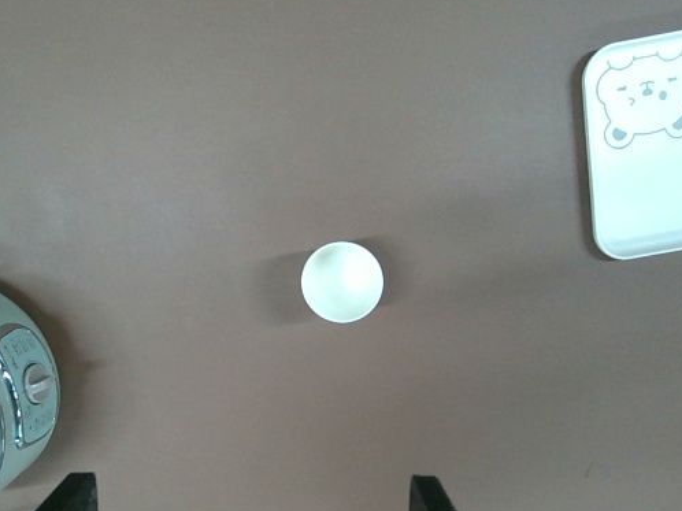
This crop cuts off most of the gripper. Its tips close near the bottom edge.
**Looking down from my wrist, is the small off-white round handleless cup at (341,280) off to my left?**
No.

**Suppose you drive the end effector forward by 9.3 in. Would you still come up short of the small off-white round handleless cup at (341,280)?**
Yes.

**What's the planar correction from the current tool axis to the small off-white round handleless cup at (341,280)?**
2.5 in to the right and 2.1 in up.

